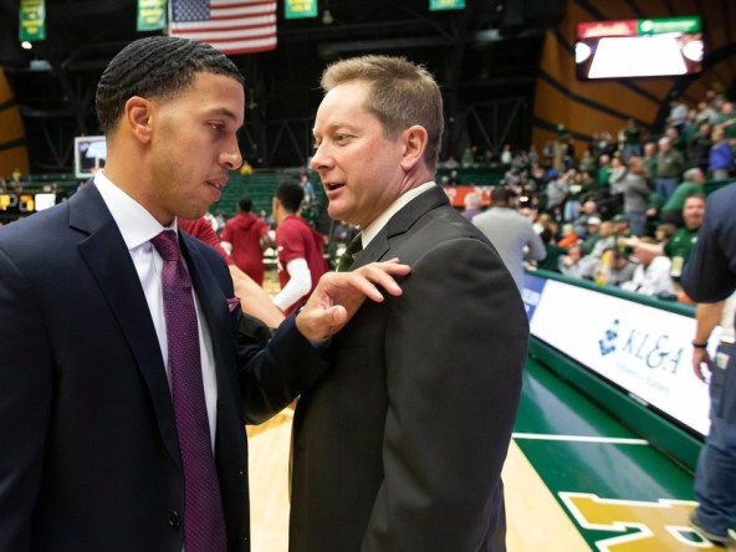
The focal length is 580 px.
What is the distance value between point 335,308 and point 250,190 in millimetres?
21546

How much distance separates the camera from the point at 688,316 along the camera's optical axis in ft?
12.2

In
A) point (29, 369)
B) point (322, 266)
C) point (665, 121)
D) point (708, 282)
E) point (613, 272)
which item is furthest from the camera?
point (665, 121)

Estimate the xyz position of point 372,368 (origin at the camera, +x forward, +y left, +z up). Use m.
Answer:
(1.08, -0.01, -0.17)

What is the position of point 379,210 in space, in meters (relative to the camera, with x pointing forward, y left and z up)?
(1.26, -0.02, 0.14)

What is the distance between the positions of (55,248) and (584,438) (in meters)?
4.01

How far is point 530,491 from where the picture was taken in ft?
10.9

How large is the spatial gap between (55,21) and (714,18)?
2029cm

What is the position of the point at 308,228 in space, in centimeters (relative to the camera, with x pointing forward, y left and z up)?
(454, 47, 38)

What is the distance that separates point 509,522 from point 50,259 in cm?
273

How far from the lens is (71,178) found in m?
23.2

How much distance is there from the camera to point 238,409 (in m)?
1.25

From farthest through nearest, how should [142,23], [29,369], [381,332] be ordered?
[142,23], [381,332], [29,369]

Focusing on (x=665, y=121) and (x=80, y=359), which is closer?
(x=80, y=359)

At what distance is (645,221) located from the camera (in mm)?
9023

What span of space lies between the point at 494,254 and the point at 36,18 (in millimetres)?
17463

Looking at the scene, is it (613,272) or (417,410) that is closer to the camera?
(417,410)

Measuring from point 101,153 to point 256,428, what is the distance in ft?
42.6

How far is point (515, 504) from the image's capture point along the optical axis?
3.18 meters

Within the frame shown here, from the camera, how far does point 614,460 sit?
3.77 metres

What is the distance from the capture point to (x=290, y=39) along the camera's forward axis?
20.3 m

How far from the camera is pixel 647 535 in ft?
9.38

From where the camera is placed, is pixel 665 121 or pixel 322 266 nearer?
pixel 322 266
